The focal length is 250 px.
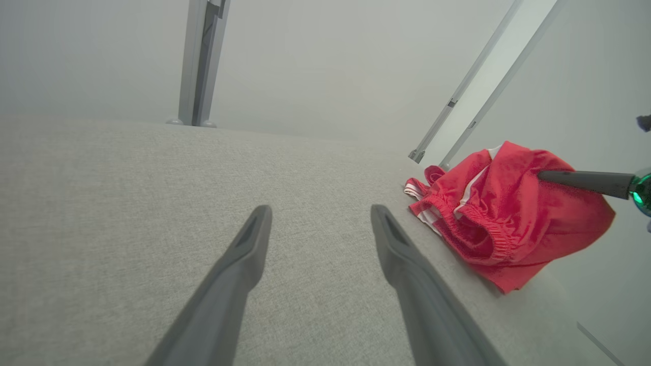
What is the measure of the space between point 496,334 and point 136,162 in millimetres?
367

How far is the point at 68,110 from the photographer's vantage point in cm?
42.6

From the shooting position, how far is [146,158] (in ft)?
0.757

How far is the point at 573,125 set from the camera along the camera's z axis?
0.784 meters

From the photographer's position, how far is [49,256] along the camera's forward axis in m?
0.131

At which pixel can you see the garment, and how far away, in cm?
(503,214), 29.1 cm

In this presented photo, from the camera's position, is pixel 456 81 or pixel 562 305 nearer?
pixel 562 305

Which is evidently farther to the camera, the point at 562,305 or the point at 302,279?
the point at 562,305

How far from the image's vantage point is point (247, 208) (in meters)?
0.221

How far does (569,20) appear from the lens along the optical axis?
30.57 inches

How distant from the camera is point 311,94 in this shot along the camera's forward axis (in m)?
0.698

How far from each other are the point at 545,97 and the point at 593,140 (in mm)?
200

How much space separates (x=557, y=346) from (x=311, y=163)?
35.5 cm

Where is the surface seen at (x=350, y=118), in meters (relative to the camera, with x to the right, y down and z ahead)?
(0.087, -0.191, 0.833)

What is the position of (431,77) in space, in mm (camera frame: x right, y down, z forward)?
(395, -361, 914)

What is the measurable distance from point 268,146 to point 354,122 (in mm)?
554

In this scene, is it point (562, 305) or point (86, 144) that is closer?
point (86, 144)

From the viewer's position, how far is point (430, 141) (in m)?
1.160
